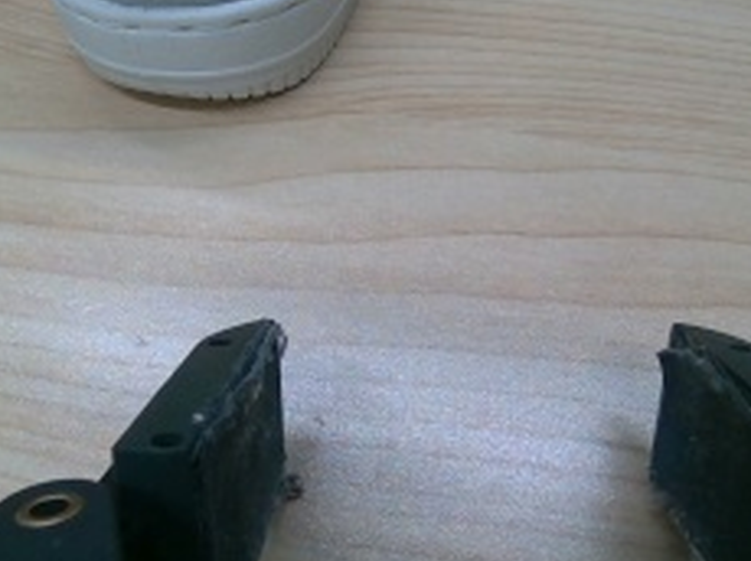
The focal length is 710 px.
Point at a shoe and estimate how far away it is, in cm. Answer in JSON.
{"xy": [210, 30], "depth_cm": 12.6}
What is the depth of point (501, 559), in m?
0.101
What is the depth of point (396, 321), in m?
0.120
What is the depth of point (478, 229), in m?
0.129
